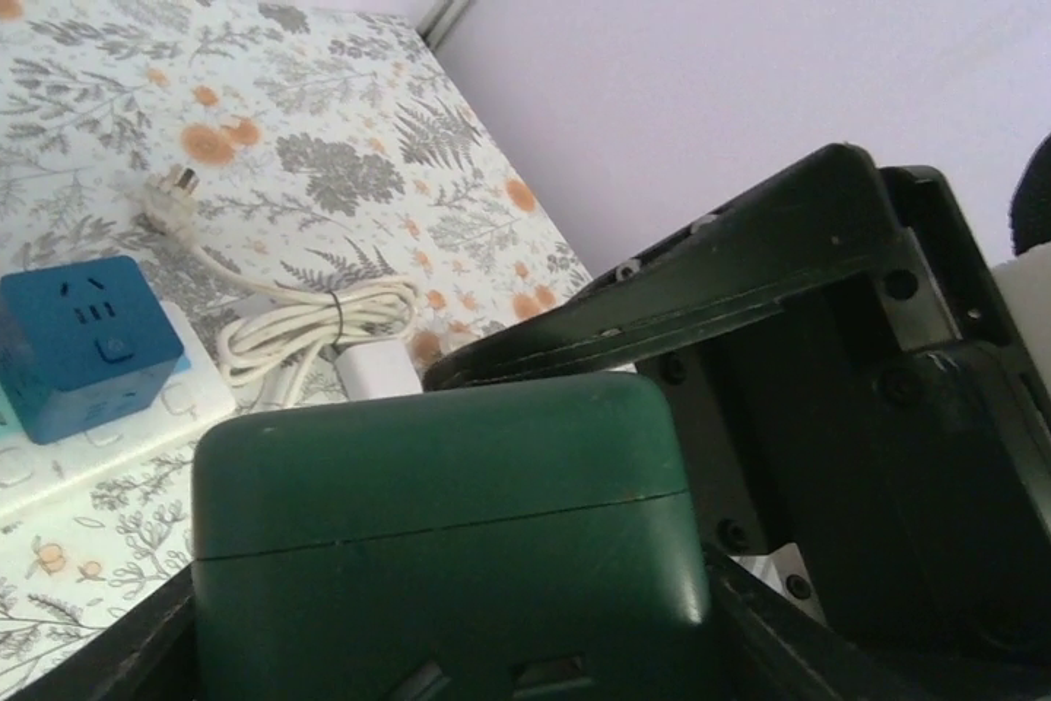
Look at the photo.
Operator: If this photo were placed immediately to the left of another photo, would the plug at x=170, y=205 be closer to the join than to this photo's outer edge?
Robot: no
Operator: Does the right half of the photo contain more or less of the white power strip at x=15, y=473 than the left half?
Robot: less
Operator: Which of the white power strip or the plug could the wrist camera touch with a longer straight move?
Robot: the plug
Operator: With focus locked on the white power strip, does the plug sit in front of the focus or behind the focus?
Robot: behind the focus
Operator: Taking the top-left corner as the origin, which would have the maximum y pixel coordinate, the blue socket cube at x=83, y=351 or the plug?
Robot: the blue socket cube
